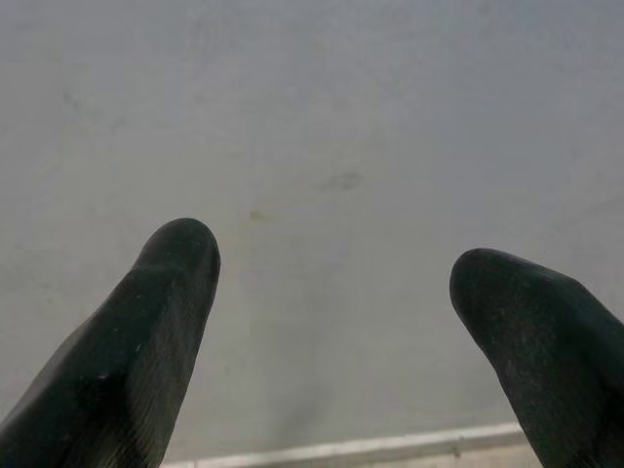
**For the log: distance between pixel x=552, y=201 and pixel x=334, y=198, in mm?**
194 millimeters

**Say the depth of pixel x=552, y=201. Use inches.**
13.6 inches

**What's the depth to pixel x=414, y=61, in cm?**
25.1 centimeters

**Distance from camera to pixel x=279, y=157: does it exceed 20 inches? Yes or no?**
no

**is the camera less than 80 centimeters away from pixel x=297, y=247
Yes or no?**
yes

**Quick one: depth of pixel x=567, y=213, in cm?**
35.7 centimeters

